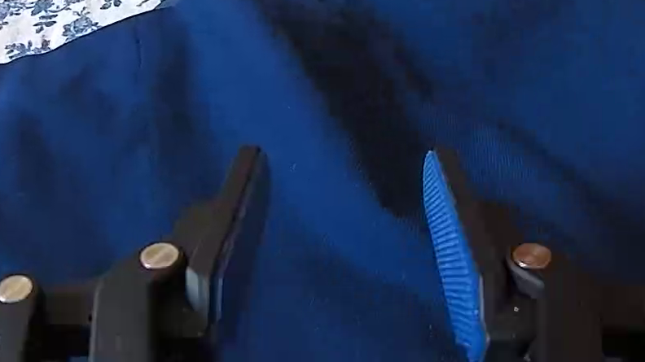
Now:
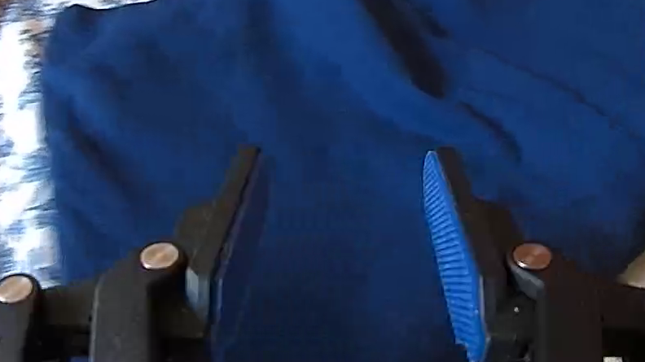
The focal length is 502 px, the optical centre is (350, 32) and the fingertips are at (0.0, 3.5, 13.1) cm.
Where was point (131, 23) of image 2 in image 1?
[28, 84]
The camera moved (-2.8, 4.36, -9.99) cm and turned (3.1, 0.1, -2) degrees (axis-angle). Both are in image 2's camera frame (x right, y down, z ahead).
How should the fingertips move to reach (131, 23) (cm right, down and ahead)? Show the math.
In image 1: (28, 84)
Lens distortion: too large to triangulate
Depth by eye ≈ 30.8 cm
Right of the camera ≈ -14.4 cm
Down from the camera ≈ -0.6 cm
Offset = (right, down, depth) - fingertips = (-14.4, -0.6, 30.8) - (0.0, 3.5, 13.1) = (-14.4, -4.1, 17.7) cm
Between the fingers? no
